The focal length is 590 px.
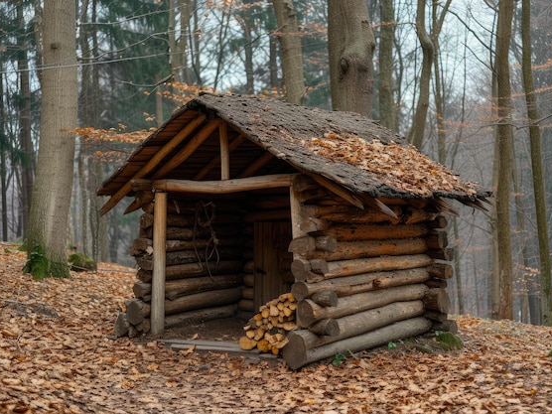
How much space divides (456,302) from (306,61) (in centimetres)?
1962

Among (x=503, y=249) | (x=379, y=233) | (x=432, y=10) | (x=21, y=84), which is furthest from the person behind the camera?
(x=21, y=84)

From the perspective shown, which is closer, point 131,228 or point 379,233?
point 379,233

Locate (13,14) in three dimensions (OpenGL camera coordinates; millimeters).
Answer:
(-9262, 6795, -20863)

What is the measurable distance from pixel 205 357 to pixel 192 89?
10.2 m

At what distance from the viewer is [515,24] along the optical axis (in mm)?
22409

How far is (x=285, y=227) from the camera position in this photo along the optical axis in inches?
391

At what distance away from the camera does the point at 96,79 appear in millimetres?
21127

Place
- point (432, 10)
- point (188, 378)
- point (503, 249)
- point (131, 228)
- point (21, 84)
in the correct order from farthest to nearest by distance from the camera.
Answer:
point (131, 228) > point (21, 84) > point (432, 10) > point (503, 249) > point (188, 378)

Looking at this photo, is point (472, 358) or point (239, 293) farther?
point (239, 293)

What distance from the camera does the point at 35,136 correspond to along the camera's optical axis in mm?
25964

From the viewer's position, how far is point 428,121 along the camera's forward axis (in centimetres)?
2737

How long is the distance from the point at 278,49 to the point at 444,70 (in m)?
7.00

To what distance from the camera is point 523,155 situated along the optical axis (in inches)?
1063

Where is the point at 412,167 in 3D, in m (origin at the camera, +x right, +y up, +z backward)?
(2.10, 0.61, -9.00)

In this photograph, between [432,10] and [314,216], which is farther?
[432,10]

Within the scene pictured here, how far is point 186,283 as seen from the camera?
967 centimetres

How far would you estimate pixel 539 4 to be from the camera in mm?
23278

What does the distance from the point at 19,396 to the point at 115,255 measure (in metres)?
24.3

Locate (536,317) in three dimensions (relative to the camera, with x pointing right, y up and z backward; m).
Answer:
(11.66, -4.93, -26.07)

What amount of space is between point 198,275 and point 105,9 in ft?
52.1

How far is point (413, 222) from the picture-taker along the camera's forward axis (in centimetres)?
958

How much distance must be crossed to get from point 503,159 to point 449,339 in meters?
6.48
